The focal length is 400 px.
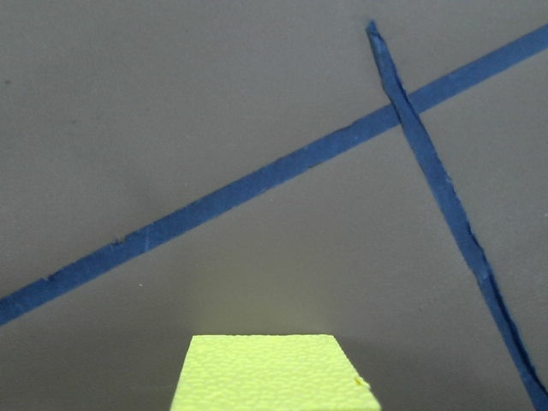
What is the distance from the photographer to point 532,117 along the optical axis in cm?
17.9

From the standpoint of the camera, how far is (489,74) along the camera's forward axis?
6.92 inches

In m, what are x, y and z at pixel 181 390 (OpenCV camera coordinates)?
(-0.028, 0.055, 0.120)

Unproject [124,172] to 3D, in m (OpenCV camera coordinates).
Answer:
(-0.061, -0.014, 0.163)

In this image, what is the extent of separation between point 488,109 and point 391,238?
0.072 m

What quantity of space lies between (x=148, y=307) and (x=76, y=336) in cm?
3.1

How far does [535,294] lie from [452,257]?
44 millimetres

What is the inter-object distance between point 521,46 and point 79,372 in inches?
9.34

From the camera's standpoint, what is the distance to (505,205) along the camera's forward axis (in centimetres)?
17.9

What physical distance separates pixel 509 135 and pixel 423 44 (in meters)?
0.056

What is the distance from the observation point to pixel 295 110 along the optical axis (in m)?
0.169

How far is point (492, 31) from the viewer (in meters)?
0.176

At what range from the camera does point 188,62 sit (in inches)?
6.47

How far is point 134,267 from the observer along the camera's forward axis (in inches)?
6.50

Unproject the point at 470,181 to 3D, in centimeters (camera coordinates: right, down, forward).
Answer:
(8.7, -1.2, 17.7)

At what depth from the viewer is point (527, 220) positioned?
0.590 ft

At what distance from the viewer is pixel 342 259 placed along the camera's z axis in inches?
6.80

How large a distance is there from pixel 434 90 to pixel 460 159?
3.2cm
